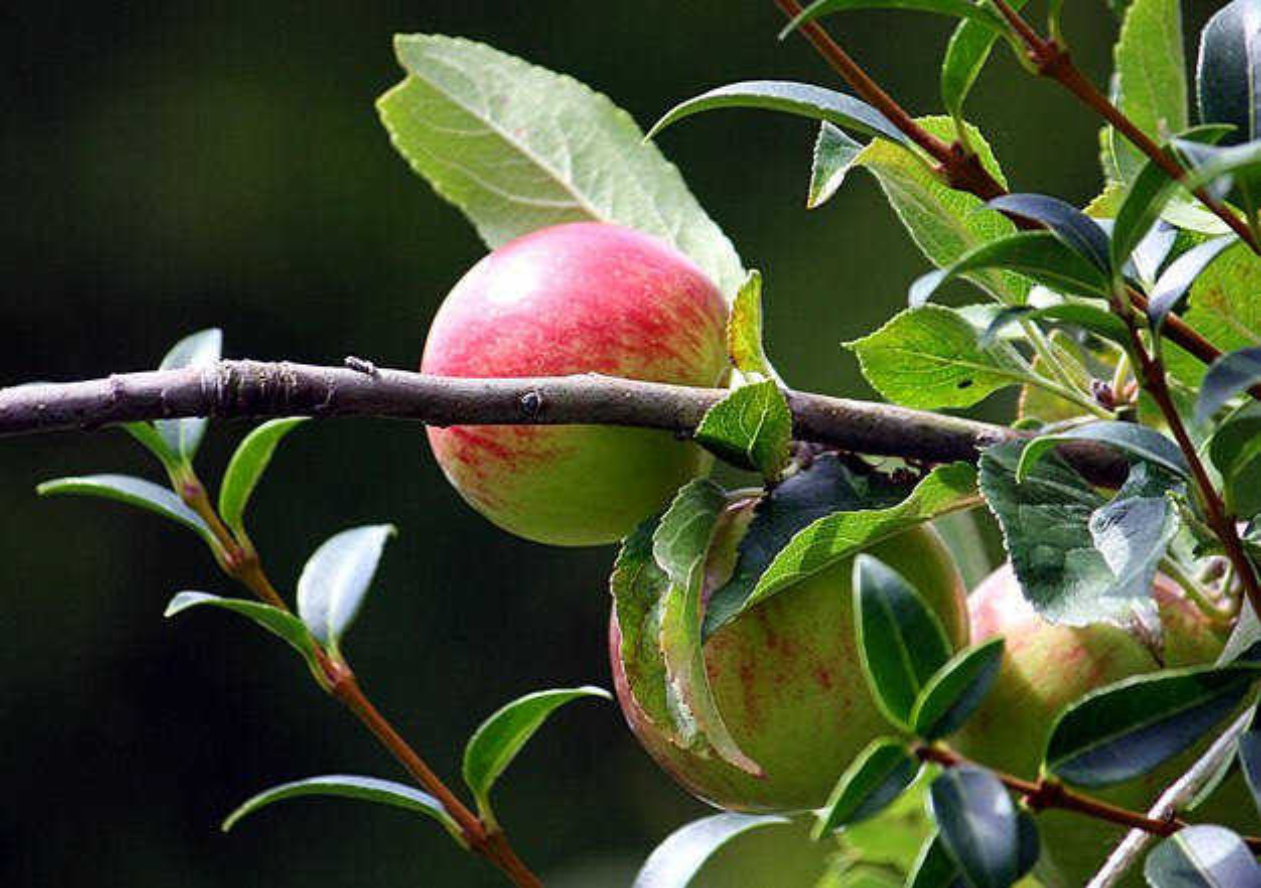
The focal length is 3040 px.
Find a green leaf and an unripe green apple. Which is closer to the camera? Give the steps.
Green leaf: at (538, 152), depth ≈ 65.2 cm
Unripe green apple: at (796, 683), depth ≈ 56.2 cm
Comparison: 56.2 < 65.2
Answer: unripe green apple
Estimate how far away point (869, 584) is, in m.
0.444
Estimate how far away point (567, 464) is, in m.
0.574
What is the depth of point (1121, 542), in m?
0.474
